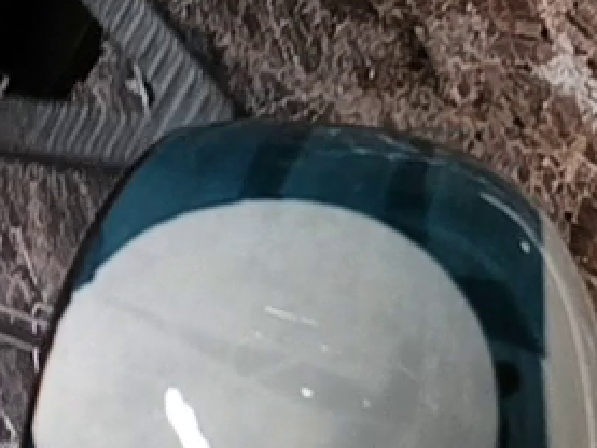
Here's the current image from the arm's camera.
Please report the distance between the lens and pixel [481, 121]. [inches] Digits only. 10.6
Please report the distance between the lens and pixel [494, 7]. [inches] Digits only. 10.2
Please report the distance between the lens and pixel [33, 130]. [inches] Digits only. 5.0
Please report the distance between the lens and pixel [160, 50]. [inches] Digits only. 5.0
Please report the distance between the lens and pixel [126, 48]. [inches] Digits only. 5.0
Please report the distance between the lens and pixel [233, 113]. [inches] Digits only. 5.1
